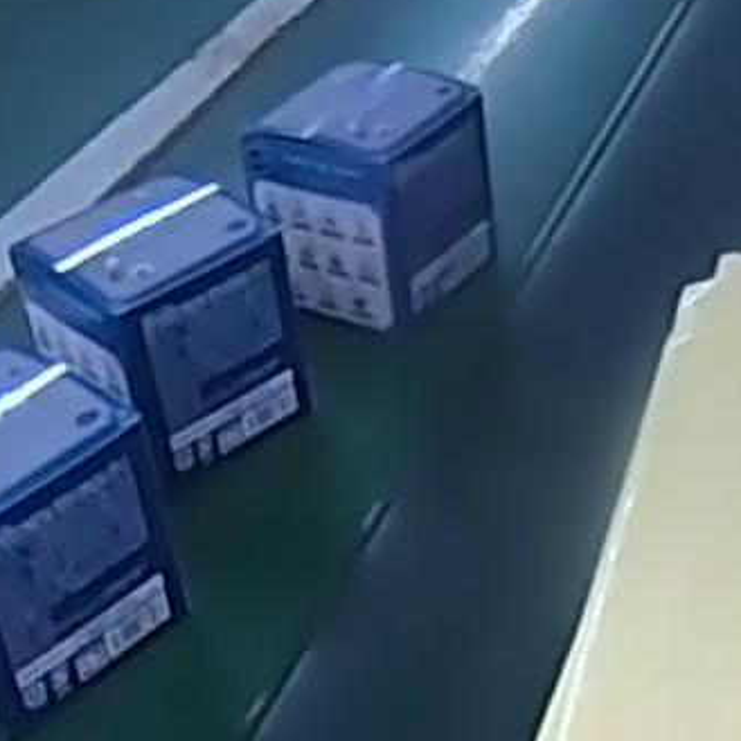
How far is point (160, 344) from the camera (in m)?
0.615
